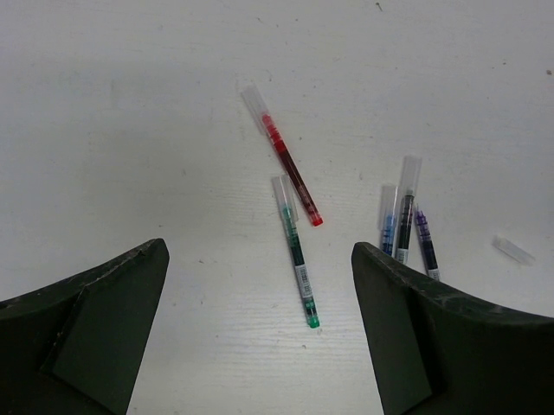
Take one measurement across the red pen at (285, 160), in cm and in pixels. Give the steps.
Real size ≈ 14.4 cm
Edges: (247, 87), (318, 225)
Apparent size = √((318 − 247)² + (225 − 87)²) = 155 px
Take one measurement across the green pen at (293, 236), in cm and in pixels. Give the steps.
Real size ≈ 14.1 cm
Edges: (280, 176), (313, 327)
Apparent size = √((313 − 280)² + (327 − 176)²) = 155 px
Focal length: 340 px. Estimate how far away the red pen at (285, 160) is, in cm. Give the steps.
Depth = focal length × real size / apparent size = 340 × 14.4 / 155 = 31.6 cm
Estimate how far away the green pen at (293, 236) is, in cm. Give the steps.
Depth = focal length × real size / apparent size = 340 × 14.1 / 155 = 30.9 cm
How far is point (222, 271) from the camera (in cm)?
30.4
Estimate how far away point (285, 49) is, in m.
0.326
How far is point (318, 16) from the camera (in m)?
0.334
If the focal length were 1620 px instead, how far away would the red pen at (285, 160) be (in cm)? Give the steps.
Depth = focal length × real size / apparent size = 1620 × 14.4 / 155 = 150.5 cm
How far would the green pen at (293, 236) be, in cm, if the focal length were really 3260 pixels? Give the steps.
Depth = focal length × real size / apparent size = 3260 × 14.1 / 155 = 296.6 cm
